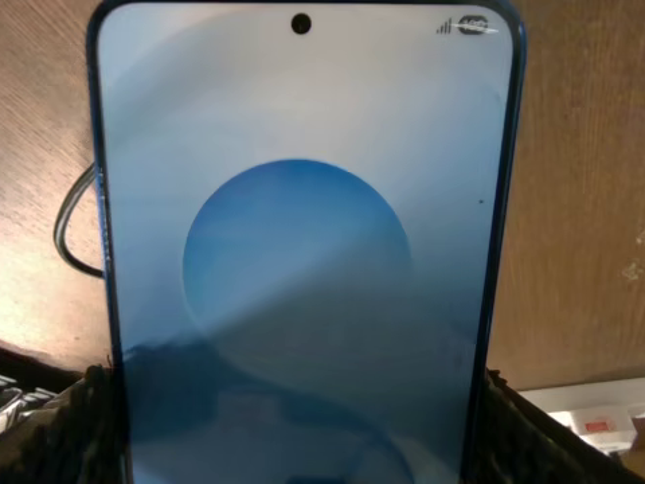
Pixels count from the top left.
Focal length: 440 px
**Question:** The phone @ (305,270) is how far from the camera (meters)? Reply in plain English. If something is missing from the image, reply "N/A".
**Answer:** Depth: 0.077m.

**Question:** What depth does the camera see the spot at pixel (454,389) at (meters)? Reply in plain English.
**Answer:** Roughly 0.085m from the viewpoint.

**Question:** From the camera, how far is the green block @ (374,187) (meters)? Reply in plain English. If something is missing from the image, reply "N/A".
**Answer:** N/A

